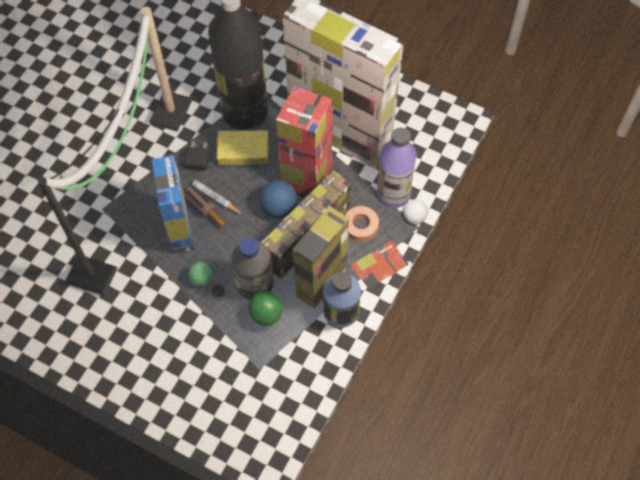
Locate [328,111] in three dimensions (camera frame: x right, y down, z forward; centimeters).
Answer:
(1.4, -20.6, 153.1)

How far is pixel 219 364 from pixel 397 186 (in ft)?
1.385

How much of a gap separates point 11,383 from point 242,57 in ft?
2.113

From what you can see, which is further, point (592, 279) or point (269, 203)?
point (592, 279)

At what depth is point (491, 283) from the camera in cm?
231.1

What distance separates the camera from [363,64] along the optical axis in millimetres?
1489

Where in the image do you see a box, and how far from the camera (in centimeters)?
(320,255), 145.7 centimeters

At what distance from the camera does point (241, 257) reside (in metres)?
1.517

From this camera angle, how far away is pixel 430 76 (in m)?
2.593

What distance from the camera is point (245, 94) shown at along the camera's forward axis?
167.3 cm

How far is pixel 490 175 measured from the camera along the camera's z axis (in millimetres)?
2449

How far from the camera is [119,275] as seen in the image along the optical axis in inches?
64.43

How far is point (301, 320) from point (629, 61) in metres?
1.479

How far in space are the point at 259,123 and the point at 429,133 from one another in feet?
1.034

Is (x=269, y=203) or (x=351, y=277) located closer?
(x=351, y=277)

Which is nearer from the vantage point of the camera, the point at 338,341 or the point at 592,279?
the point at 338,341

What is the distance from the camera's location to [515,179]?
8.016 feet

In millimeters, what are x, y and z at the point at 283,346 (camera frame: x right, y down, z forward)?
(-60, 176, 1575)
